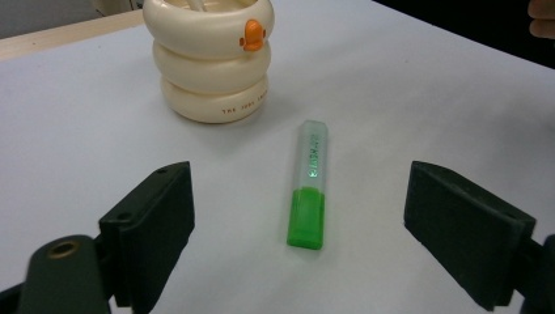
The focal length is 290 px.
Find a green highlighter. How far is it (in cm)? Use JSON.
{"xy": [305, 234], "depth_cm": 19.0}
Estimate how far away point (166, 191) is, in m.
0.08
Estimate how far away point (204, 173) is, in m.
0.23
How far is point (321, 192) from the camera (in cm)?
21.2
